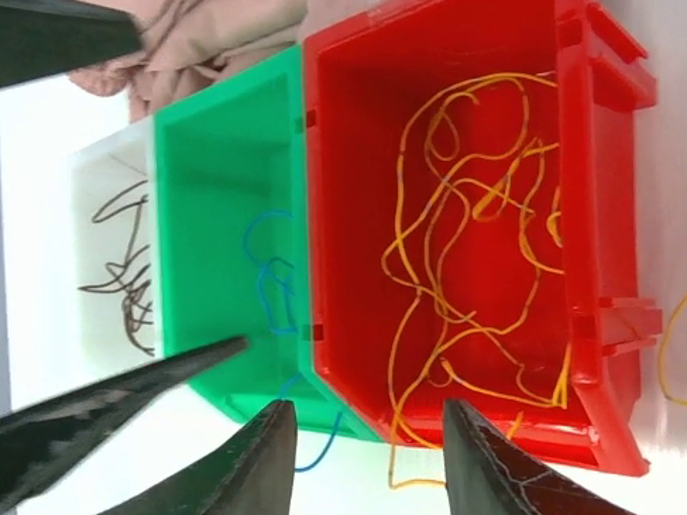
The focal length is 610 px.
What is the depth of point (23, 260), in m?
0.67
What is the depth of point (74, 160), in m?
0.41
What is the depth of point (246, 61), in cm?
35.3
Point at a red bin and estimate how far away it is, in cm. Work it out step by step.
Position in the image: (418, 45)
Opposite edges: (311, 242), (635, 234)
Span in the image = √((635 − 311)² + (242 − 234)²) = 324 px
Actual span ≈ 12.8 cm
Depth = focal length × actual span ÷ span in the image = 610 × 12.8 ÷ 324 = 24.1 cm
